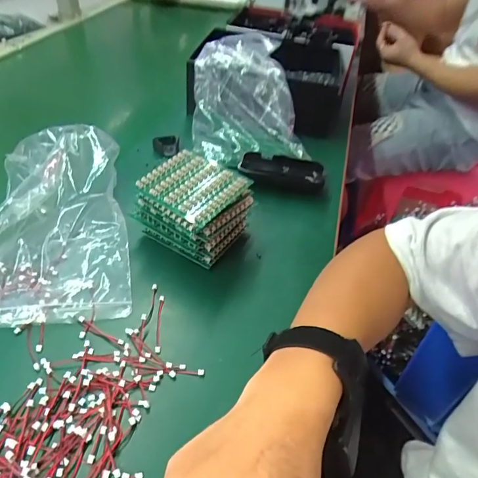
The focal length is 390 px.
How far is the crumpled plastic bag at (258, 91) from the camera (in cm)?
56.8
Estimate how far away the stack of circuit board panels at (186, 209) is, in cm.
40.7
